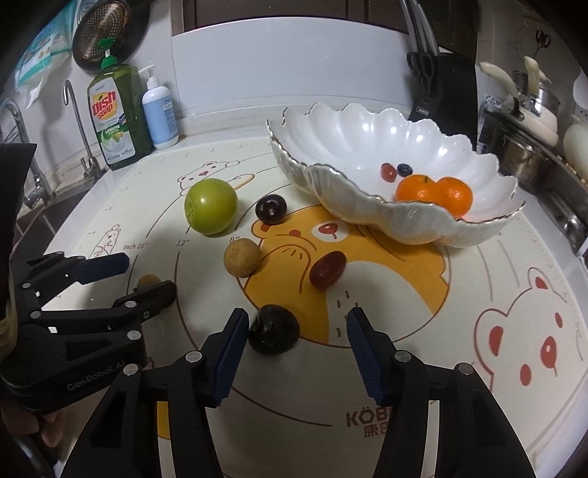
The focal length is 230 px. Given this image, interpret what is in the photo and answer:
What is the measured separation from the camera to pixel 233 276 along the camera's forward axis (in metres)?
0.160

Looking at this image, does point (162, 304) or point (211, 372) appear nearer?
point (211, 372)

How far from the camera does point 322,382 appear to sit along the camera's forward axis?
4.47 inches

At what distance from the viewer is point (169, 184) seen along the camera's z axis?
26.5 centimetres

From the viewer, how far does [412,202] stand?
0.109 metres

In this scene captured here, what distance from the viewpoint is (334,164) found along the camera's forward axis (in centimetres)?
26.8

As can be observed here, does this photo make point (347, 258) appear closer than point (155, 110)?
Yes

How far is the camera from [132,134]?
30.4 cm

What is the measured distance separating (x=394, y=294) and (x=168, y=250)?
192 mm

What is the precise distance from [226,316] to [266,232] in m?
0.083

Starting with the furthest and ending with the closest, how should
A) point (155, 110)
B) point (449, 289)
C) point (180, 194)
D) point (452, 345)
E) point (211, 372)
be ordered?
point (155, 110), point (180, 194), point (449, 289), point (452, 345), point (211, 372)

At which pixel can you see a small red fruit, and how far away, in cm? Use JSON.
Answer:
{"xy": [388, 171], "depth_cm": 23.5}

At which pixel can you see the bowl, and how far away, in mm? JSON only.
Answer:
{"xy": [316, 173], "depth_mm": 136}

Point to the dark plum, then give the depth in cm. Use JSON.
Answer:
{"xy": [274, 329], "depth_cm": 11.5}

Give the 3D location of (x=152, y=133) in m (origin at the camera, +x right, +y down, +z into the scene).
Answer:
(-0.293, -0.243, 0.344)

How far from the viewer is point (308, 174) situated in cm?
14.7

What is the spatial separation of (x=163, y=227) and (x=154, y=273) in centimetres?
6.1

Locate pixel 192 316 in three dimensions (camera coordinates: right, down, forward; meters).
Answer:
(-0.073, 0.044, 0.141)

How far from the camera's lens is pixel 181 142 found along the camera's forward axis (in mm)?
392

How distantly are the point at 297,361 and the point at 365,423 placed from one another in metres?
0.055
